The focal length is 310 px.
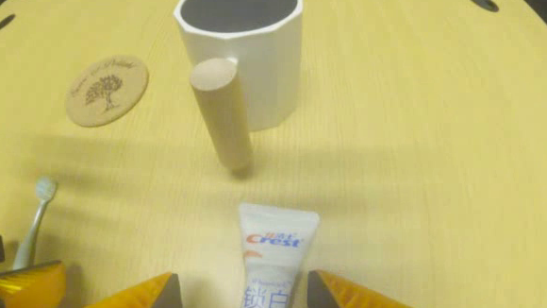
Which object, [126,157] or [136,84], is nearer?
[126,157]

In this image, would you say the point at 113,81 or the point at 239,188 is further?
the point at 113,81

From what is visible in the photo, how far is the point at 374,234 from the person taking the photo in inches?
7.32

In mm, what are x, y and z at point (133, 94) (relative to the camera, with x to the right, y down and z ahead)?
(-125, -59, 247)

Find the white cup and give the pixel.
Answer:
[242,45]

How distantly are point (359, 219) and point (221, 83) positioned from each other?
13.3 cm

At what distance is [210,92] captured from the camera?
0.124 metres

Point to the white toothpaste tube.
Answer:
[261, 305]

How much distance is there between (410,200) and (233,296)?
0.452 ft

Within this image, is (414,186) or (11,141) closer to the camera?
(414,186)

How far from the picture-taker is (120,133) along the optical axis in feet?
0.758

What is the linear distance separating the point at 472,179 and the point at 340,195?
110mm

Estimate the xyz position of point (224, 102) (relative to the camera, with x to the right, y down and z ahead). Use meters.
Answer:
(-0.021, -0.026, 0.132)

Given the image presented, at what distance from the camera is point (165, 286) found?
13.1 cm

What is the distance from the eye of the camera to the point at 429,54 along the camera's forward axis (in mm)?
263

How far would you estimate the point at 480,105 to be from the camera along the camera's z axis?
0.760 ft

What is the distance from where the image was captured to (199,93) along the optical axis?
12.6 centimetres

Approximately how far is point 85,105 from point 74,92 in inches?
1.18

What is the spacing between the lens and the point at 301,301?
16.7 cm
